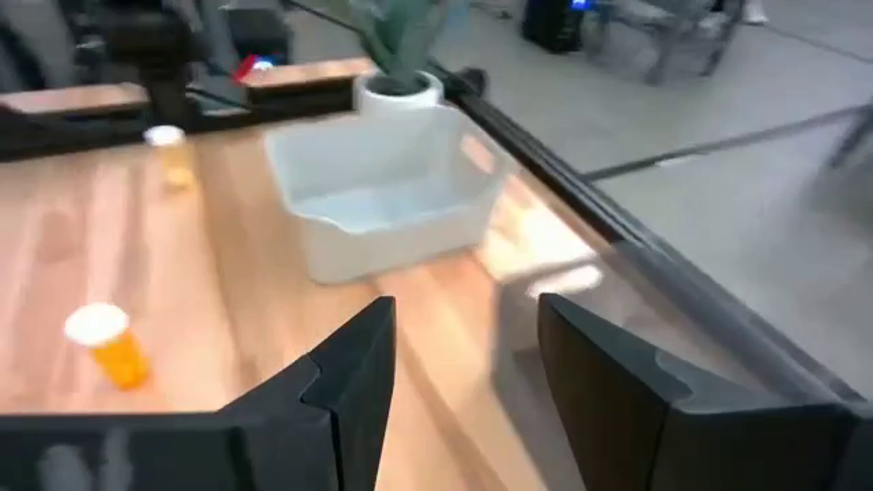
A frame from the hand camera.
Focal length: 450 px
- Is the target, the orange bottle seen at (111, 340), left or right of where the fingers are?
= left
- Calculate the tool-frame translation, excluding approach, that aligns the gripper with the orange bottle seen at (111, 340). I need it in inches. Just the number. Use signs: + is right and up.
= [-7.9, -3.5]
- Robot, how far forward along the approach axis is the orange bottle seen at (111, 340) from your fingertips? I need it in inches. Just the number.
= 4.9
